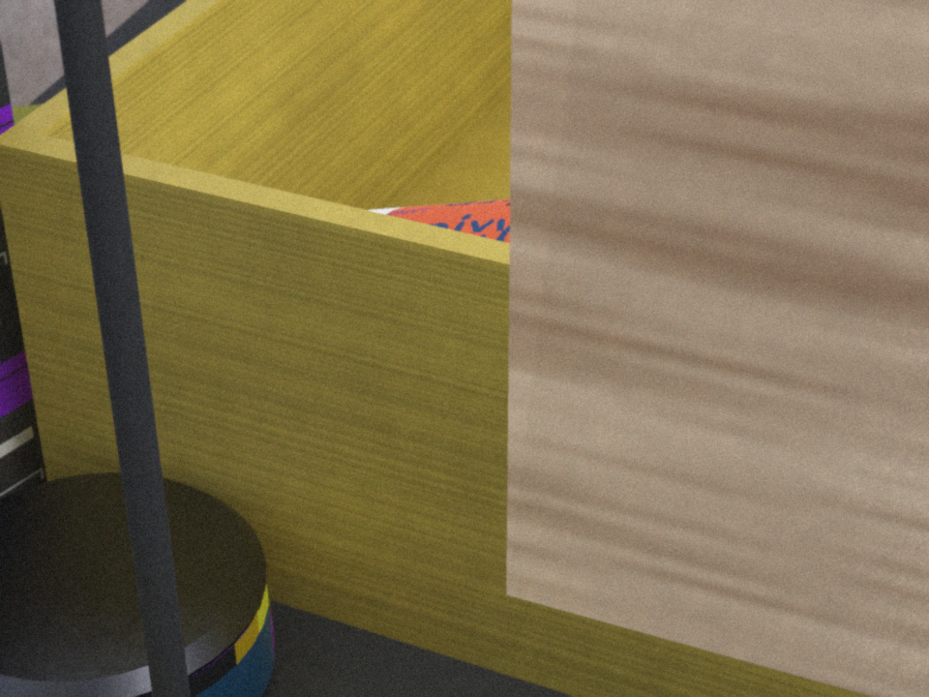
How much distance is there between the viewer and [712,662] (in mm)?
477

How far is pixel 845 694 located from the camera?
464 millimetres

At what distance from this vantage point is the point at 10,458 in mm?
555

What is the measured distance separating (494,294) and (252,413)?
0.084 m

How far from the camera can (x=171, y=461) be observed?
0.524m

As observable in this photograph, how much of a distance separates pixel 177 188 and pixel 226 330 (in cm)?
3.8

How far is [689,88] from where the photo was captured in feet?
0.833

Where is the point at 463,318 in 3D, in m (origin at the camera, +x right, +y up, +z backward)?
(0.000, 0.007, -0.456)

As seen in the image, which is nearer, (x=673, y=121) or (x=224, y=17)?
(x=673, y=121)

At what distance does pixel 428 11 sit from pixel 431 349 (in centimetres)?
24.2

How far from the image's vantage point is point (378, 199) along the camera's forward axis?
0.679 meters

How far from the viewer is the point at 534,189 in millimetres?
271

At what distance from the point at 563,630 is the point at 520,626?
12 mm

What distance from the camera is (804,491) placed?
277 millimetres

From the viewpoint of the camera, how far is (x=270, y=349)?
0.488 metres

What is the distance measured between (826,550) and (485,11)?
46.8 centimetres

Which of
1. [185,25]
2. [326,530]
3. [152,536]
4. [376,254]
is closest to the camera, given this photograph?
[152,536]

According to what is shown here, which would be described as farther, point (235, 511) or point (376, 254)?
point (235, 511)

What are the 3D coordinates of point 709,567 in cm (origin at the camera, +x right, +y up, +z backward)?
(3.5, -3.1, -29.0)

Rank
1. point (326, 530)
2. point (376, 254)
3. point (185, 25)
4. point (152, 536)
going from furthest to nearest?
1. point (185, 25)
2. point (326, 530)
3. point (376, 254)
4. point (152, 536)

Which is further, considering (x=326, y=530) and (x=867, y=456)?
(x=326, y=530)

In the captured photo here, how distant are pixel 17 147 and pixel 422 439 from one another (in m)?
0.119

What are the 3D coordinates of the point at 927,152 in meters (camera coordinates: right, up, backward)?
(0.055, 0.023, -0.245)
